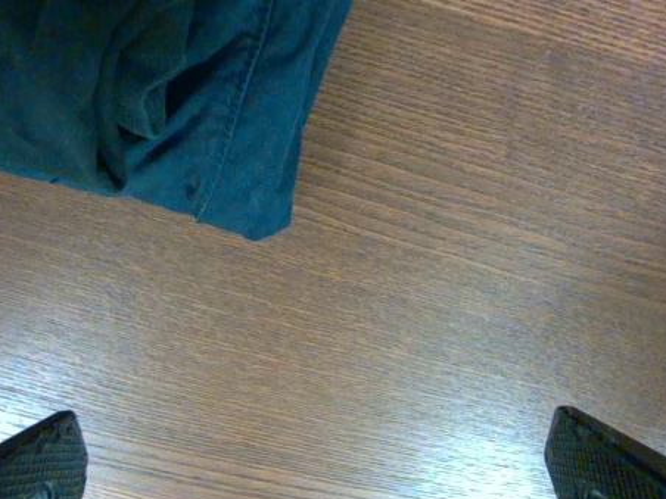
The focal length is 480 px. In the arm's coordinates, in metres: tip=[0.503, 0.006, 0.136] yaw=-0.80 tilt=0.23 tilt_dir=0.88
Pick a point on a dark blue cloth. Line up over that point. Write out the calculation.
Dark blue cloth: at (139, 97)
Going straight down, the gripper lands at: (325, 269)
Error right in the image ≈ -0.060 m
Error up in the image ≈ 0.072 m
Image right, in the arm's axes = (cos(yaw), sin(yaw)) = (cos(-0.80), sin(-0.80)) = (0.697, -0.717)
Image up, in the arm's axes = (-sin(yaw), cos(yaw)) = (0.717, 0.697)
Move = error right × image right + error up × image up = -0.060 × (0.697, -0.717) + 0.072 × (0.717, 0.697) = (0.010, 0.093) m
Goal = tip + move = (0.503, 0.006) + (0.010, 0.093) = (0.513, 0.099) m
Length of the move = √(0.010² + 0.093²) = 0.094 m
Lined up to begin with (within 0.02 m)? 0.094 ≥ 0.02, so no
